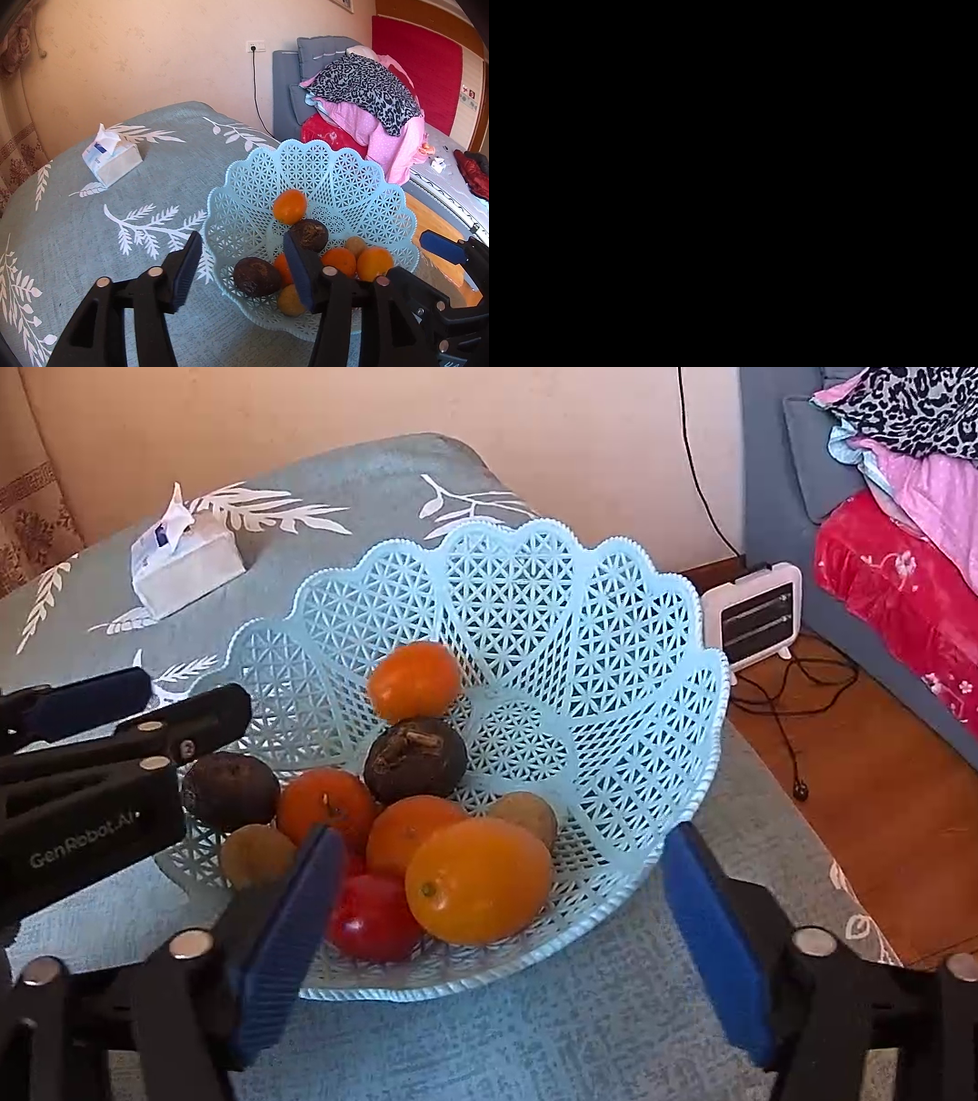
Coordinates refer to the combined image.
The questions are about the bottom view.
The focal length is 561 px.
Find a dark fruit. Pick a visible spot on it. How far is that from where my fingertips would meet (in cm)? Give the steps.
Where the fingertips would meet: pixel (501, 844), depth ≈ 12.9 cm
Dark fruit: pixel (415, 760), depth ≈ 20.6 cm
Ahead = object depth − fingertip depth = 20.6 − 12.9 = 7.7 cm
Right of the fingertips ≈ -3.1 cm
Down from the fingertips ≈ -1.1 cm
Distance = √(ahead² + right² + down²) = √(7.7² + (-3.1)² + (-1.1)²) = 8.4 cm
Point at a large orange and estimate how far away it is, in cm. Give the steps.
Location: (479, 878)
Edge pixels: (409, 908), (550, 853)
Apparent size = √((550 − 409)² + (908 − 853)²) = 151 px
Actual size ≈ 4.0 cm
Depth = focal length × actual size ÷ apparent size = 561 × 4.0 ÷ 151 = 14.9 cm
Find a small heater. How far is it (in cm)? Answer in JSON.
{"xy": [754, 612], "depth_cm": 124.3}
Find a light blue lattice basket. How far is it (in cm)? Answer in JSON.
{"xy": [595, 640], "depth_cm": 23.4}
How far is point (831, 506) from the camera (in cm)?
115.4
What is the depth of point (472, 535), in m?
0.263
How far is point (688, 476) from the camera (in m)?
1.379
